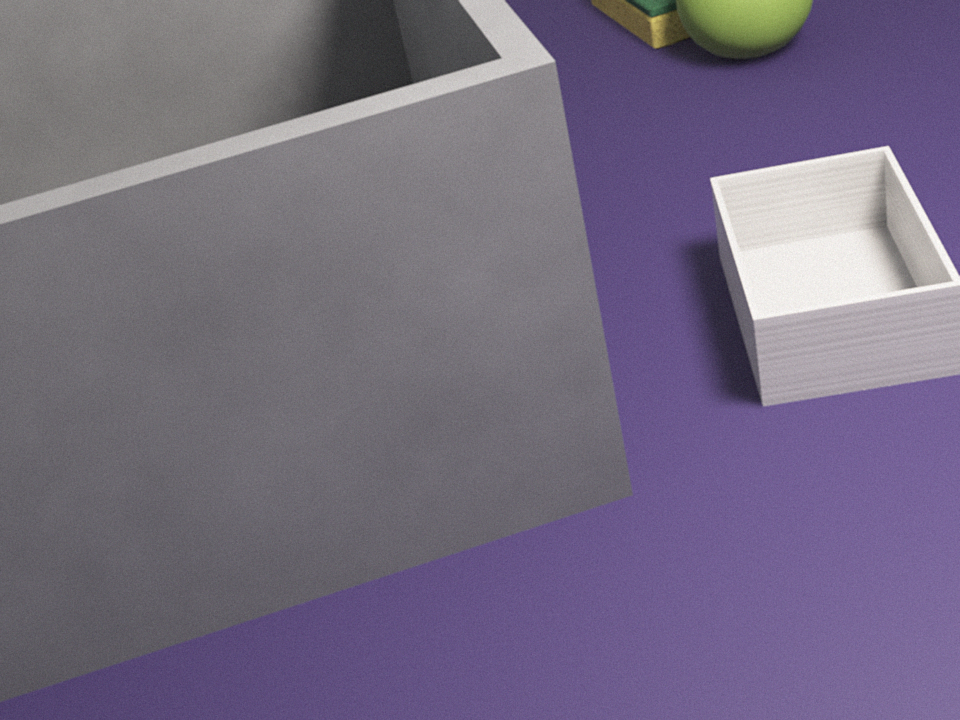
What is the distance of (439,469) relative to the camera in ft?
1.630

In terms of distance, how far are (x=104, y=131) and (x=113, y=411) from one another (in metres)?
0.247

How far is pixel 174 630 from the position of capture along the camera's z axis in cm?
50.4

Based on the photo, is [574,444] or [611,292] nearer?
[574,444]

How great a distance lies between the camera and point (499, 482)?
0.506 meters

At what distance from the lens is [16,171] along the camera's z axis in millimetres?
662

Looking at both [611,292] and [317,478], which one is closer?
[317,478]

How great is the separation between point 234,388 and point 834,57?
45.1cm

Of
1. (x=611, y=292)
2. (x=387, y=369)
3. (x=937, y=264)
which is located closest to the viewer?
(x=387, y=369)

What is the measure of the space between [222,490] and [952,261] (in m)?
0.319

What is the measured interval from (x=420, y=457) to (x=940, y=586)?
173 mm

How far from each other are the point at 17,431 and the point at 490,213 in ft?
0.527

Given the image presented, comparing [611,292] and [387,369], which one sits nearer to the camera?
[387,369]

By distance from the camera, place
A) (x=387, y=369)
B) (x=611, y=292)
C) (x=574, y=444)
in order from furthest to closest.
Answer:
(x=611, y=292), (x=574, y=444), (x=387, y=369)

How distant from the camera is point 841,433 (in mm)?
530

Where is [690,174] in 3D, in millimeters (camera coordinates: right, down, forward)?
(102, -90, 708)

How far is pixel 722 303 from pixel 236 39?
24.7 centimetres

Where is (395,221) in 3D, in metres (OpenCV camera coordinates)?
(-0.026, -0.042, 0.444)

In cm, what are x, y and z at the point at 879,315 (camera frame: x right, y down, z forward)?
(14.5, -1.6, 52.8)

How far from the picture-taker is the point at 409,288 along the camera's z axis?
17.99 inches

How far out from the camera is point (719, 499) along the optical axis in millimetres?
514

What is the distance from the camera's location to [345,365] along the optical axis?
46.6cm

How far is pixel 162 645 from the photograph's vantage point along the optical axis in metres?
0.507
